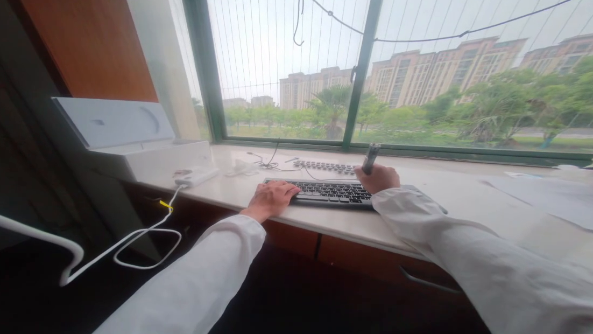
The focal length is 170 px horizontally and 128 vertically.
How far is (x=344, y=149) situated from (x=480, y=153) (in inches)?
21.74

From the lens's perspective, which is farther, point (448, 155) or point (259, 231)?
point (448, 155)

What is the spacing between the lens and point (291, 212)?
37.1 centimetres

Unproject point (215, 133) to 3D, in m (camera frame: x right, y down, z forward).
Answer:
(-0.625, -0.339, 1.226)

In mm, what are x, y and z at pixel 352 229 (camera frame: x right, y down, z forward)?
(104, 157, 328)

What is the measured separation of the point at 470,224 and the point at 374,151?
0.211 metres

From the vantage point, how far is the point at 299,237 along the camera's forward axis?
0.434 meters

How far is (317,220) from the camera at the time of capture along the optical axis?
0.349 meters

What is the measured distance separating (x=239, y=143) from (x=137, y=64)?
75.5cm

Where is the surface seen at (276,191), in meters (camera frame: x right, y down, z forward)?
(-0.047, 0.074, 0.369)

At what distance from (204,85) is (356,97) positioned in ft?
3.088

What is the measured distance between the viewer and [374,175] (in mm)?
393

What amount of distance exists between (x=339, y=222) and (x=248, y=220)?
0.181m

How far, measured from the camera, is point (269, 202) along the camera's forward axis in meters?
0.346

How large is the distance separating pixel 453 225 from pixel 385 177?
143 millimetres

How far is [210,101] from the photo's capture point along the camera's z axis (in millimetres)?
1103

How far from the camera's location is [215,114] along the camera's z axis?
1.158m

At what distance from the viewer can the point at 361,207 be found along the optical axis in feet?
1.286

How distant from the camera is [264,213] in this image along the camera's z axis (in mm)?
323
